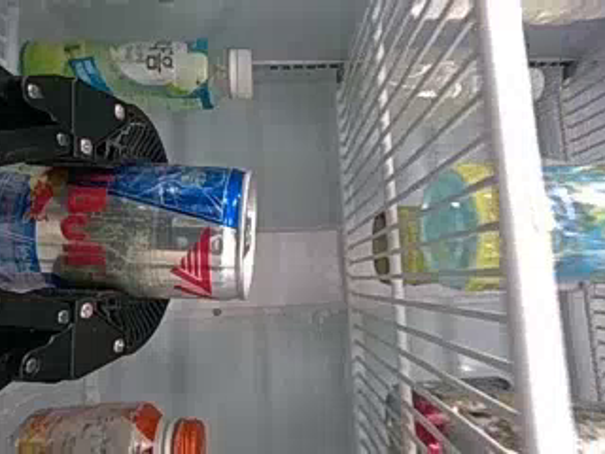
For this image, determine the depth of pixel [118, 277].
About 15.1 centimeters
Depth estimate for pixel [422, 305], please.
About 23.2 centimeters
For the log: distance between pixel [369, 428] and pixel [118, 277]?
About 34.3 centimeters
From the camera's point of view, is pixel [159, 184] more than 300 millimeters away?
Nope
